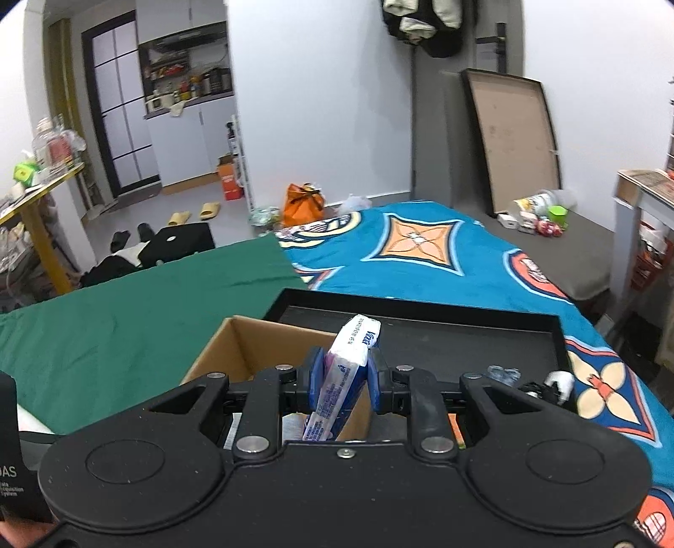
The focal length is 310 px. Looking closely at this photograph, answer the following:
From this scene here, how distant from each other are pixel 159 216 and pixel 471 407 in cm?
257.3

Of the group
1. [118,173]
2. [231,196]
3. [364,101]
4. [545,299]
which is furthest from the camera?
[118,173]

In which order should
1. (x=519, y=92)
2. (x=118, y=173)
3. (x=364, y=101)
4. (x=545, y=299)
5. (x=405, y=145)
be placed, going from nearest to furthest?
(x=545, y=299)
(x=519, y=92)
(x=364, y=101)
(x=405, y=145)
(x=118, y=173)

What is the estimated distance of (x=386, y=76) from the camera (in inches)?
55.92

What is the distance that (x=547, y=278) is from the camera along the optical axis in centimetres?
53.2

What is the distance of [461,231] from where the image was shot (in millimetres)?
639

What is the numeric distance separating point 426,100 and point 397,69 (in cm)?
24.0

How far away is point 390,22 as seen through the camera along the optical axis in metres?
1.049

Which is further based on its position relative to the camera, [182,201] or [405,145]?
[182,201]

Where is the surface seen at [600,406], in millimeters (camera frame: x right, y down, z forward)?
(332, 167, 282)

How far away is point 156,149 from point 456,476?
298.6 centimetres

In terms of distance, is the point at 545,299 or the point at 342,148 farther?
the point at 342,148

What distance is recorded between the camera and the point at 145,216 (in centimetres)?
215.8

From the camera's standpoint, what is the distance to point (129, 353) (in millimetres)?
434

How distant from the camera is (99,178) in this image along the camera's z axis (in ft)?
7.924

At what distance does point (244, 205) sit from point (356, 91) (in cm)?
106.1

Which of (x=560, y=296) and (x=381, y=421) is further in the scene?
(x=560, y=296)

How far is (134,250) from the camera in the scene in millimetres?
1549

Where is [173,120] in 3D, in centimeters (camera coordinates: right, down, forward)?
(-146.6, -133.9, 213.2)

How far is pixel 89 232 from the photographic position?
210.1cm

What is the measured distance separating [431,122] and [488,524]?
67.71 inches

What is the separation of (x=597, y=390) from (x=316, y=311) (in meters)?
0.436

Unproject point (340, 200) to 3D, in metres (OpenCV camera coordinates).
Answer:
(-0.034, -0.436, 1.725)
